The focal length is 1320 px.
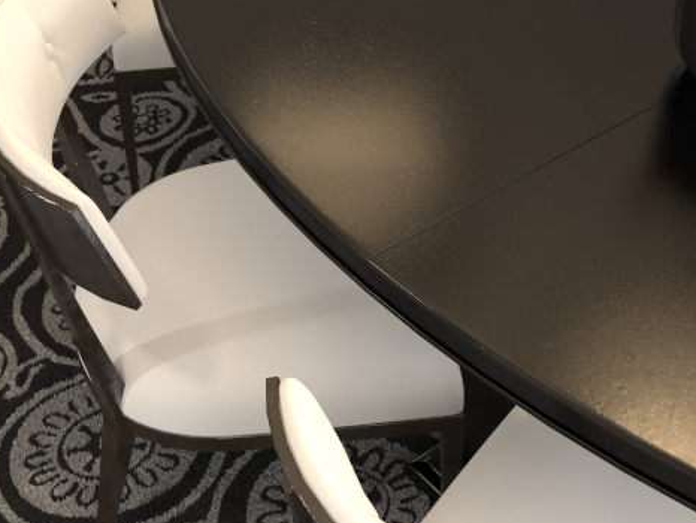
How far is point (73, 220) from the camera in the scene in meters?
1.49

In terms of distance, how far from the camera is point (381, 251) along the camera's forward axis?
1466 mm

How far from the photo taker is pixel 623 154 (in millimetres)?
1591

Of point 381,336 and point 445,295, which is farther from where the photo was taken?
point 381,336

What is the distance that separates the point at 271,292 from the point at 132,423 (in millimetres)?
272

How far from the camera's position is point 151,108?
2.97 m

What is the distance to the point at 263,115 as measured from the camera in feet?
5.44

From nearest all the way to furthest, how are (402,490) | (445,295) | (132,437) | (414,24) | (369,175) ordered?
(445,295) < (369,175) < (414,24) < (132,437) < (402,490)

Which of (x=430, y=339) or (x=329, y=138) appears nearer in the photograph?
(x=430, y=339)

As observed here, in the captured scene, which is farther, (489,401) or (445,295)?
(489,401)

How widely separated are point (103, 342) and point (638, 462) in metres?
0.89

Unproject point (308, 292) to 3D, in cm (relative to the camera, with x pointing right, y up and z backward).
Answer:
(-6, -4, -189)

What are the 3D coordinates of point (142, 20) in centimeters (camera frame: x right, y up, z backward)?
(-38, 45, -246)

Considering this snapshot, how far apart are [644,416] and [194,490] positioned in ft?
3.48

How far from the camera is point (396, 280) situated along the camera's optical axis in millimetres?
1431

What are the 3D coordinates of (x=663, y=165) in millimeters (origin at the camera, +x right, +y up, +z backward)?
(379, 115, -1575)

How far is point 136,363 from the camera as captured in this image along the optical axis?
185cm

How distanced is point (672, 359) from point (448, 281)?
0.25 m

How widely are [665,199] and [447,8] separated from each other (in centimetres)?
48

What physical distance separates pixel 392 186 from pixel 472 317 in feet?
0.77

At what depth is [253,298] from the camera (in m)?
1.89

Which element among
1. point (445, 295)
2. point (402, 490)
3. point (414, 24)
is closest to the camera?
point (445, 295)

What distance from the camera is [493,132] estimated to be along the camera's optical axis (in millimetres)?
1627
